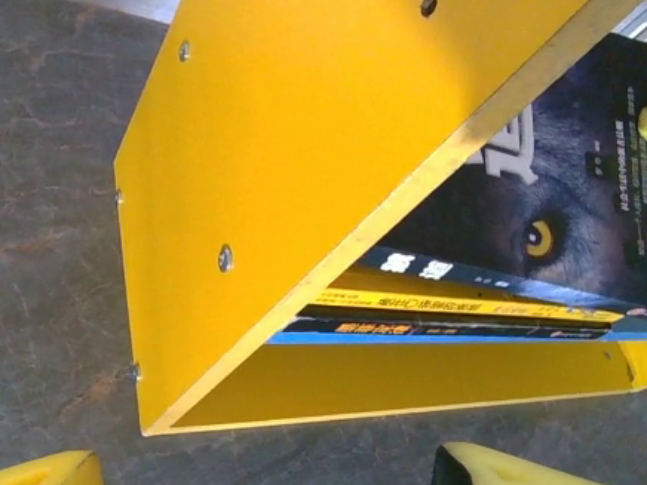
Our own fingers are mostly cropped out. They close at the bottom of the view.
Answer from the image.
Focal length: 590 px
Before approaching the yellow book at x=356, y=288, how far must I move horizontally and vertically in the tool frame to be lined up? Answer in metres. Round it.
You'd move 0.03 m right and 0.04 m down.
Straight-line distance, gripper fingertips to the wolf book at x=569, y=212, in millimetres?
That's about 218 mm.
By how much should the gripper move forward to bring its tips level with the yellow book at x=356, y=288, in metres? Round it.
Something like 0.13 m.
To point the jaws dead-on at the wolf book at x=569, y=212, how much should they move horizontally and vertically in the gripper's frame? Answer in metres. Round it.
It's 0.13 m right and 0.02 m down.
